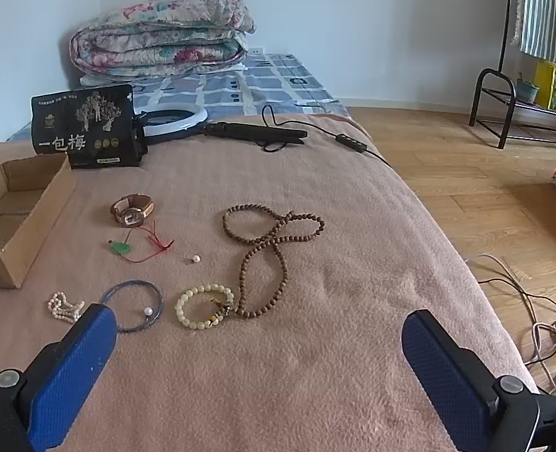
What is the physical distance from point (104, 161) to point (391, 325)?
0.553m

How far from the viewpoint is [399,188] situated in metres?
0.566

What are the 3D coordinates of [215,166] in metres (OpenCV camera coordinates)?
(-0.109, -0.104, 0.598)

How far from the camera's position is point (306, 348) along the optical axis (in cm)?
31.5

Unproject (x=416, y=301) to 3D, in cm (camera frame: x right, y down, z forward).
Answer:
(15.5, 8.5, 36.1)

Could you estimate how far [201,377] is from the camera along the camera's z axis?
28.6 centimetres

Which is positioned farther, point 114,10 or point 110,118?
point 114,10

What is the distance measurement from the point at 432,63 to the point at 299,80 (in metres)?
1.129

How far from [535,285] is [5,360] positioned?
1167 mm

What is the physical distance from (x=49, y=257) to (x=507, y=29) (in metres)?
2.136

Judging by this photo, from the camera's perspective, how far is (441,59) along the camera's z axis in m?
1.769

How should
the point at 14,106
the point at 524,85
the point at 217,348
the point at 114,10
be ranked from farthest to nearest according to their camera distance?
the point at 524,85 → the point at 114,10 → the point at 14,106 → the point at 217,348

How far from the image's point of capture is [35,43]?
864mm

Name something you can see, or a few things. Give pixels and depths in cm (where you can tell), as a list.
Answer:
- long brown bead necklace (270, 249)
- blue bangle (133, 305)
- cream bead bracelet (204, 306)
- brown watch (131, 208): 44.6 cm
- folded quilt (164, 38): 115.1 cm
- single pearl (195, 260): 40.4 cm

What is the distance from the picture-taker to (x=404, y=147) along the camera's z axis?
149.2 cm

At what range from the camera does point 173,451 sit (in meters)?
0.224

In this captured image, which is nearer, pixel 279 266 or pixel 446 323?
pixel 446 323

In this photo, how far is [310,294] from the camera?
368 millimetres
